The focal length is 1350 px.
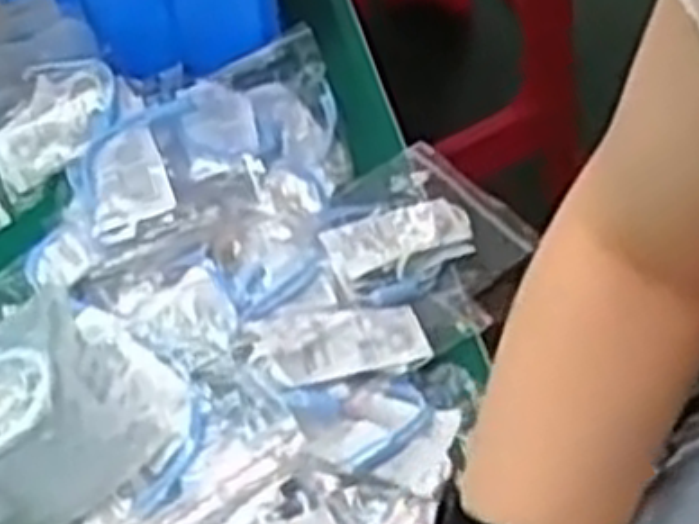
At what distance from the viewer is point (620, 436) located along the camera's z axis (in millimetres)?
457

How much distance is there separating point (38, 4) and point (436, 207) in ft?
0.765

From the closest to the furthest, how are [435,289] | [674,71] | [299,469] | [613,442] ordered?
1. [674,71]
2. [613,442]
3. [299,469]
4. [435,289]

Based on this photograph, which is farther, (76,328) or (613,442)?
(76,328)

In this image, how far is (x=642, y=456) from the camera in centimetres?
46.4

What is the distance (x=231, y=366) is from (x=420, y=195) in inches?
6.10

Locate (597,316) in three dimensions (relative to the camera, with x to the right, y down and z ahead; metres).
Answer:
(0.081, 0.018, 0.440)

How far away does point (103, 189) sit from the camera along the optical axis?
688 mm

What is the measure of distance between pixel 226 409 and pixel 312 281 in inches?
3.50

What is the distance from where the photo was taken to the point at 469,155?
146.2cm

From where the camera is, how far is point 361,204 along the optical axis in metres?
0.695

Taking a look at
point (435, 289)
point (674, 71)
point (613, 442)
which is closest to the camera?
point (674, 71)

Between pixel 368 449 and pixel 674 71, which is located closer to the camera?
pixel 674 71

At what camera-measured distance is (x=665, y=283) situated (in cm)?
43.0

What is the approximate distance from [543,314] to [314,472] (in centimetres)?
18.6

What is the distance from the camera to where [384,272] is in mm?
670

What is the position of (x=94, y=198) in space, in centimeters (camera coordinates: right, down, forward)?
(-13.0, -3.2, 68.8)

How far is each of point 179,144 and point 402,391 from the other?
18.2cm

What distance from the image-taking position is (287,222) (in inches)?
26.73

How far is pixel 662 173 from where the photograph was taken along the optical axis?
0.418m

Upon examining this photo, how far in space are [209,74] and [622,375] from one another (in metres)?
0.380

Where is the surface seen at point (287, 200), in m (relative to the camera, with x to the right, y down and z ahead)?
(-0.032, -0.031, 0.687)

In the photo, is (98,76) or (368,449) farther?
(98,76)
